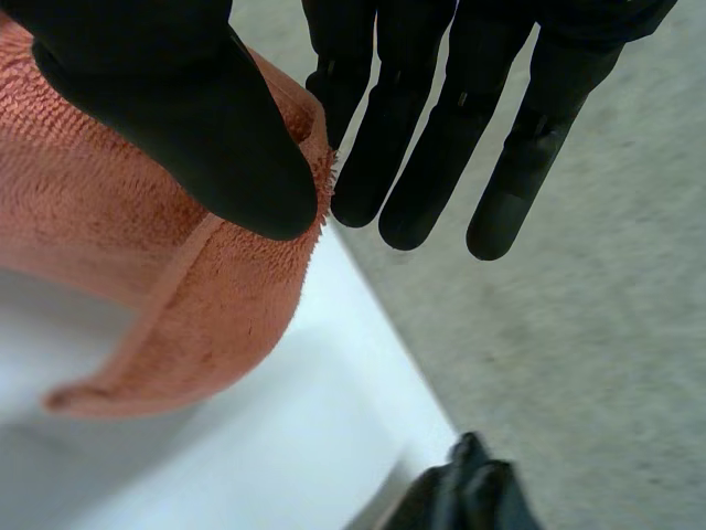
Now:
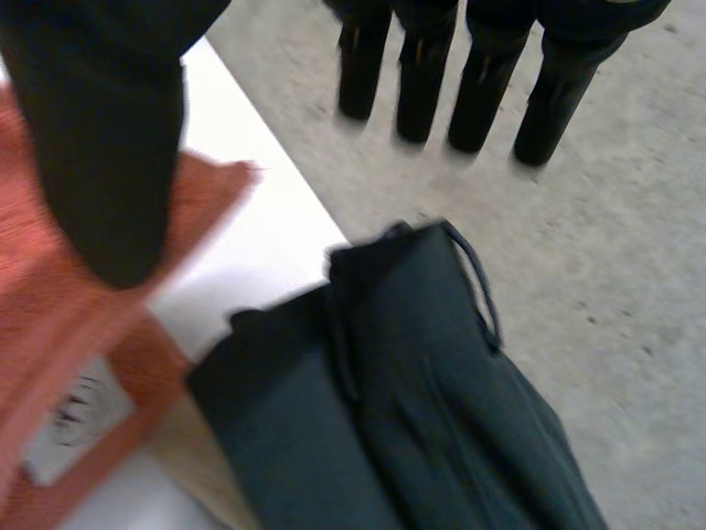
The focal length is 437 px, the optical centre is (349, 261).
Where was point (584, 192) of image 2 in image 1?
[650, 362]
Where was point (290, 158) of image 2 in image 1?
[373, 292]
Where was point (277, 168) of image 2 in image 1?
[362, 311]
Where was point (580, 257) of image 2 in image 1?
[645, 421]
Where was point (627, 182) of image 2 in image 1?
[694, 359]
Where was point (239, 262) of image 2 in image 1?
[337, 438]
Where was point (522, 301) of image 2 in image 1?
[584, 452]
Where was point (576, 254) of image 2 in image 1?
[640, 417]
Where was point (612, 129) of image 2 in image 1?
[680, 309]
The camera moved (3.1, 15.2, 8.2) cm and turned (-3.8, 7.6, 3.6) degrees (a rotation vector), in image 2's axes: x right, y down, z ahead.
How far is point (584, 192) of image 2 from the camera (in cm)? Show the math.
Same point in image 1: (650, 362)
Lens distortion: small
With the camera's turn undone = (650, 362) rotated by (3.8, -7.6, -3.6) degrees = (573, 310)
Disparity in y = 310 − 192 = 118 px
Pixels from centre = 310 − 261 = 49 px
Depth = (focal length × move down − pixels from centre × move ahead) ÷ disparity = (437 × 15.2 − 49 × 8.2) ÷ 118 = (6642.4 − 401.8) ÷ 118 = 6240.6 ÷ 118 = 52.9 cm
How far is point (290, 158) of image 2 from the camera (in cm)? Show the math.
Same point in image 1: (373, 292)
Lens distortion: small
With the camera's turn undone = (373, 292) rotated by (3.8, -7.6, -3.6) degrees = (316, 263)
Disparity in y = 263 − 158 = 105 px
Pixels from centre = 263 − 261 = 2 px
Depth = (focal length × move down − pixels from centre × move ahead) ÷ disparity = (437 × 15.2 − 2 × 8.2) ÷ 105 = (6642.4 − 16.4) ÷ 105 = 6626 ÷ 105 = 63.1 cm
